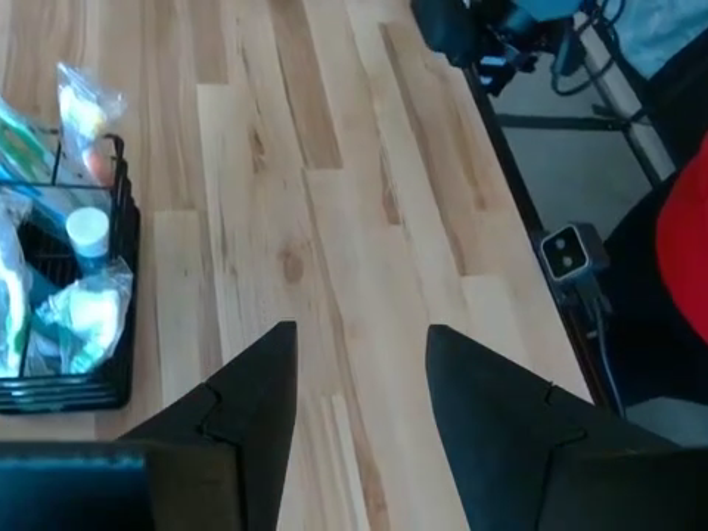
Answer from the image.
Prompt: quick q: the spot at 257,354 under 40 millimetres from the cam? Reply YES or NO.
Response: NO

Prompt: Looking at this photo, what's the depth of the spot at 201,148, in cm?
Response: ~42.4 centimetres

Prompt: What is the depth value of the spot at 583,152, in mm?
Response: ~2043 millimetres

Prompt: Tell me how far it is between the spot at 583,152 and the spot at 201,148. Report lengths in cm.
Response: ~198.2 centimetres

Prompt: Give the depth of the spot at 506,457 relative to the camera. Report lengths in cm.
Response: ~7.2 centimetres

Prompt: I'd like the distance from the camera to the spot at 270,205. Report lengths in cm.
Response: ~42.0 centimetres

